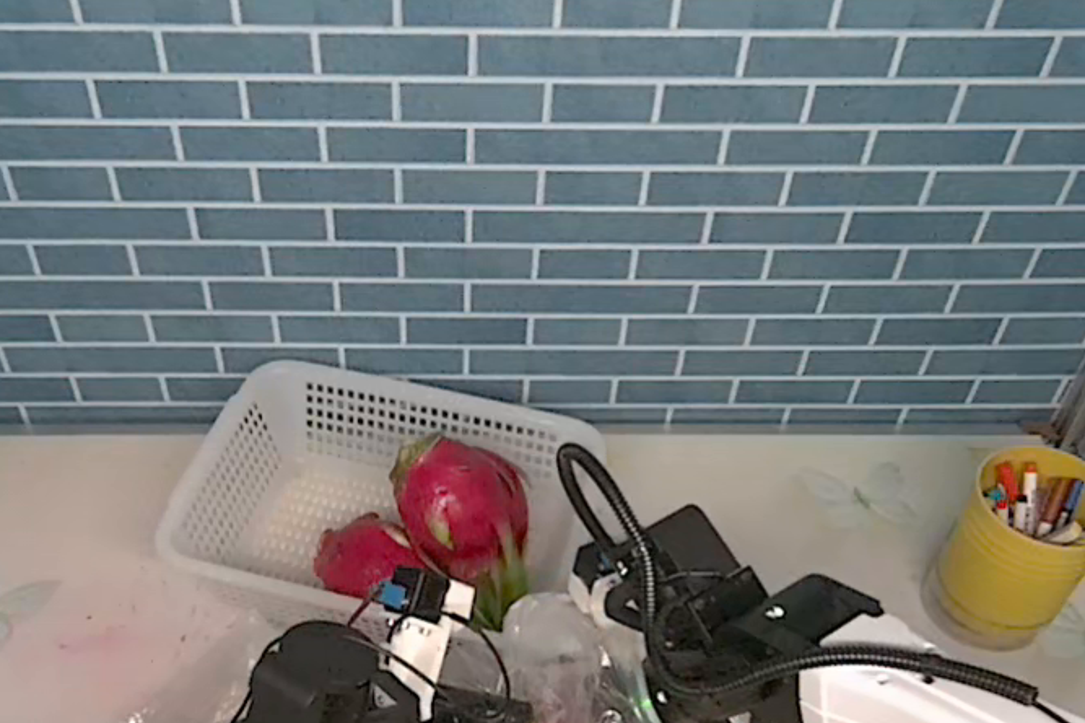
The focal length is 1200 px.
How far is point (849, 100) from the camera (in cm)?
99.2
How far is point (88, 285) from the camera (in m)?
1.127
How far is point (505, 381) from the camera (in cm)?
122.1
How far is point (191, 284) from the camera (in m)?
1.129
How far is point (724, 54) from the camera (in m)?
0.960
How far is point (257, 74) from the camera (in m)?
0.969
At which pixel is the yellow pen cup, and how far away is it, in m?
(1030, 523), 1.028 m
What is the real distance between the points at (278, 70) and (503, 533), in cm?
41.6
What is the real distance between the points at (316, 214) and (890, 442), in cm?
65.2
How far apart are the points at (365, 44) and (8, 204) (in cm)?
35.9
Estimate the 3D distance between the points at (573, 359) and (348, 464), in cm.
24.8
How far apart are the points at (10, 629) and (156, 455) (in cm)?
24.4
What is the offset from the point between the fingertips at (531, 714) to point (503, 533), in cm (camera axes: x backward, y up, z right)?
-17.3, 12.5, -1.3
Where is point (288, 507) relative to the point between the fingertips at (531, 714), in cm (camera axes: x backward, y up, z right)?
-33.9, 15.1, -21.5
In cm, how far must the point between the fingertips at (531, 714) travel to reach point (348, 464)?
43.6
